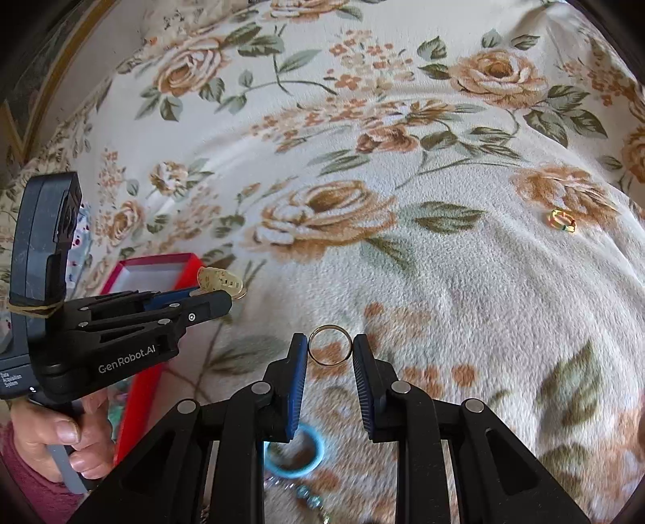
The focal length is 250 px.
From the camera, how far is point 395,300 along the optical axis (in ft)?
0.522

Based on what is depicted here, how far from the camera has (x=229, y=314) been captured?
20.7cm

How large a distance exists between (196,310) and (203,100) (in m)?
0.441

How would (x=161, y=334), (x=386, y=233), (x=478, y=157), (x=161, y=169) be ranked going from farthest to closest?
(x=161, y=169) → (x=478, y=157) → (x=386, y=233) → (x=161, y=334)

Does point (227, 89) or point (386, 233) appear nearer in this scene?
point (386, 233)

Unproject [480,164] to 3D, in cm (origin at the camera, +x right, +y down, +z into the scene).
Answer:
(16.9, -12.3, 21.5)

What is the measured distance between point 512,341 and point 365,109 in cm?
39.1

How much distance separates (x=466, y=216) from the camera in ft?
0.586

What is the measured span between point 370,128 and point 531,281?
0.303 m

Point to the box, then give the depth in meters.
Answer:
[137, 266], 0.297 meters

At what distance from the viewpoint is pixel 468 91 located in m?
0.277

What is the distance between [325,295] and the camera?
0.181 metres

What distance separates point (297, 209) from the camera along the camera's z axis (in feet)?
0.833

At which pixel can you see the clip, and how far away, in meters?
(220, 280), 0.178 meters

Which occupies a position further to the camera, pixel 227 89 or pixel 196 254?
pixel 227 89

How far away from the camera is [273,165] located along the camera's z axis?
1.128ft

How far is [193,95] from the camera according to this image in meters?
0.336

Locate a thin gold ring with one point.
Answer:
(329, 345)

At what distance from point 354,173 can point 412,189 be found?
0.077 m

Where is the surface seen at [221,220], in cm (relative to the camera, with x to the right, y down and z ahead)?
(-14.2, -7.5, 30.6)
